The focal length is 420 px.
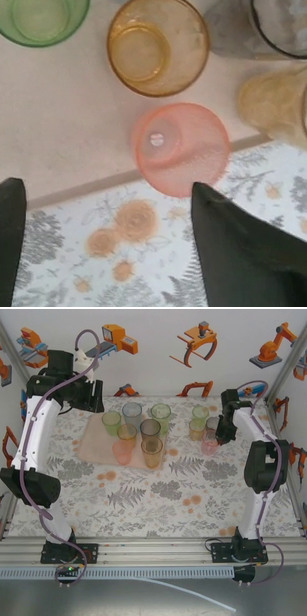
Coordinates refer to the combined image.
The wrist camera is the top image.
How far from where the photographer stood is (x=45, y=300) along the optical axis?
44.0 cm

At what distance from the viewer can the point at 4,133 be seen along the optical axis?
403 millimetres

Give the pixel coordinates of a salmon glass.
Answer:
[180,148]

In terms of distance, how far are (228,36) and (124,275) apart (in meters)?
0.265

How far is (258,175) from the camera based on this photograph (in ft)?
1.552

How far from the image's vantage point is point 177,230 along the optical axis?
461mm

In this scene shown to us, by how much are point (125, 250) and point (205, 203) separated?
1.103 ft

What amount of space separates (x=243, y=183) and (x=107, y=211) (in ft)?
0.491

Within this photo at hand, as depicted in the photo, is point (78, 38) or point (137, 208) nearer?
point (78, 38)

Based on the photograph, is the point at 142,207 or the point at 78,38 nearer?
the point at 78,38

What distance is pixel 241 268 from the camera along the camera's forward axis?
0.095 metres

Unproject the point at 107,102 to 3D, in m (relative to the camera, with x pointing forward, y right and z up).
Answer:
(0.422, -0.047, 0.051)

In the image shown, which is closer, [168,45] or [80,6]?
[80,6]

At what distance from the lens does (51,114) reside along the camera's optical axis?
0.411 metres

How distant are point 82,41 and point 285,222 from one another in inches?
11.64

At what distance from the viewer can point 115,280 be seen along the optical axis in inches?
17.86

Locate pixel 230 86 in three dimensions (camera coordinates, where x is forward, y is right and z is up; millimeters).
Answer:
(448, 78, 70)

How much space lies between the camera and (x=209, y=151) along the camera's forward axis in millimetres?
380
